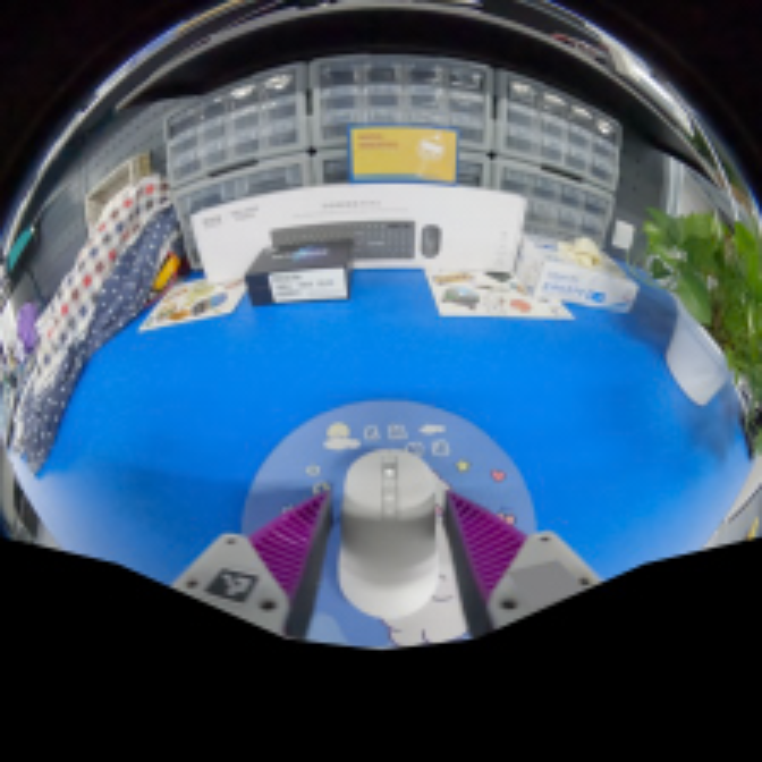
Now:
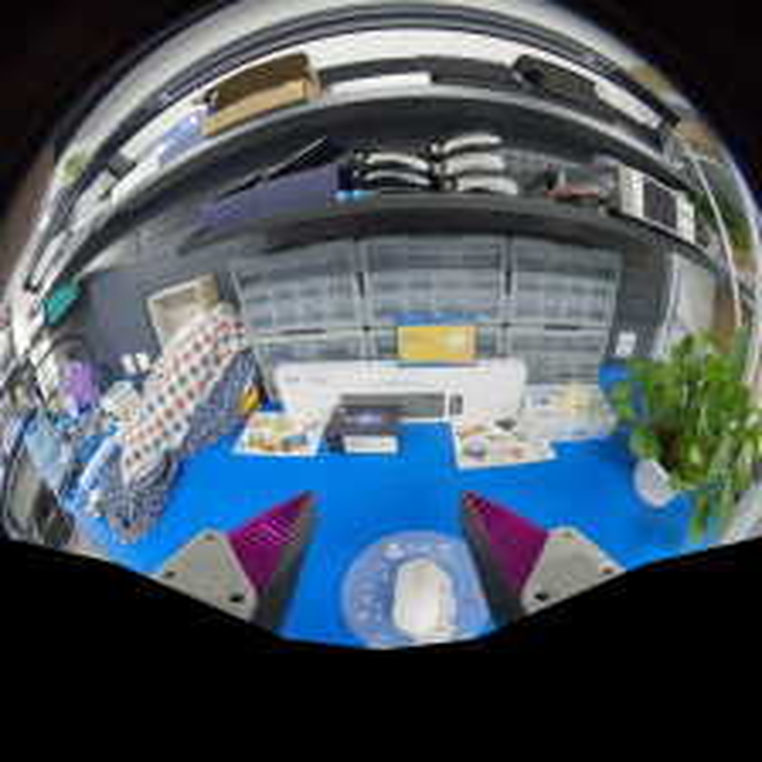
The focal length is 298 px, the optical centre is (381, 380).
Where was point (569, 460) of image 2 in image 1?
[587, 326]
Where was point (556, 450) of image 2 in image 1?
[570, 310]
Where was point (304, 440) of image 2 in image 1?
[222, 298]
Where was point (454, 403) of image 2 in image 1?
[428, 237]
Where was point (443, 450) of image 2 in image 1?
[416, 296]
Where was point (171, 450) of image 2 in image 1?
[76, 343]
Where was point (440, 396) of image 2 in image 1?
[409, 225]
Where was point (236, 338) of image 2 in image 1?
[160, 202]
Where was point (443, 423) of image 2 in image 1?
[413, 267]
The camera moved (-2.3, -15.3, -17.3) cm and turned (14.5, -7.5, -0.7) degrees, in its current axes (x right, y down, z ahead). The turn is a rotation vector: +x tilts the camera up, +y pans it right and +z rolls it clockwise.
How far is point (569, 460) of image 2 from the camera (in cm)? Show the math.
In image 1: (587, 326)
Lens distortion: too large to triangulate
Estimated depth ≈ 49.2 cm
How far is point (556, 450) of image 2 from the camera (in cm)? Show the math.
In image 1: (570, 310)
Lens distortion: too large to triangulate
Estimated depth ≈ 52.1 cm
